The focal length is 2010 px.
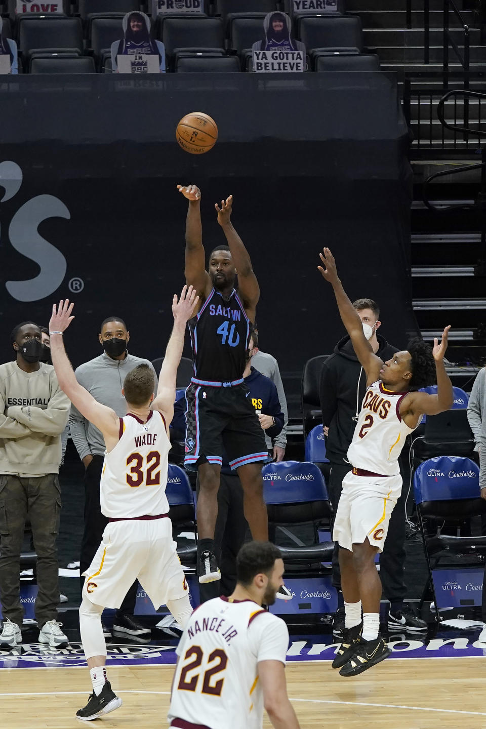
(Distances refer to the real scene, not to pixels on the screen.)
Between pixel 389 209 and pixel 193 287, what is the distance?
1106 centimetres

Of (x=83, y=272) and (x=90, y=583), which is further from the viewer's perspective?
(x=83, y=272)

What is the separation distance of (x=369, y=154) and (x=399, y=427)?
10.2 meters

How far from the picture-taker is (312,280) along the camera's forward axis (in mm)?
22203

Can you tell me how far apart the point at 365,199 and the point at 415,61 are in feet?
19.2

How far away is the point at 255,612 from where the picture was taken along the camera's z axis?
288 inches

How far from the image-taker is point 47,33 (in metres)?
24.9

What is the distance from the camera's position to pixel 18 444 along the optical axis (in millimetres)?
13609

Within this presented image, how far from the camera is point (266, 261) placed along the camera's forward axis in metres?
22.2

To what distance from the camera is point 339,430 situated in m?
14.4

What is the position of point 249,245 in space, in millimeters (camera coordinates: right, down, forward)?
(70, -1308, 22156)

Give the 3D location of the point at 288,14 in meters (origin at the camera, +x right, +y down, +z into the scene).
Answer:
(0.58, -4.45, 25.58)

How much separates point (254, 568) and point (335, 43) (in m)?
18.2

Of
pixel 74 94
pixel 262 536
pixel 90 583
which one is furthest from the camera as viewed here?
pixel 74 94

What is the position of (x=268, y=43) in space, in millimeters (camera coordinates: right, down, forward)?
(279, -3574, 22375)

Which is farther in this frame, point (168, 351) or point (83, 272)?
point (83, 272)

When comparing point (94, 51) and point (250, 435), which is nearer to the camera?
point (250, 435)

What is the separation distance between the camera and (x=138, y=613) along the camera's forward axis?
46.7 feet

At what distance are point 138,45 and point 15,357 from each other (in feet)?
12.2

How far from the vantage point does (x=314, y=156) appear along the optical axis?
22.1 metres

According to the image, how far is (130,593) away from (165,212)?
8818 mm

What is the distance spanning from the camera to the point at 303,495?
14953 mm

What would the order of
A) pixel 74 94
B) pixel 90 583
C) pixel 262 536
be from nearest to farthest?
pixel 90 583 → pixel 262 536 → pixel 74 94
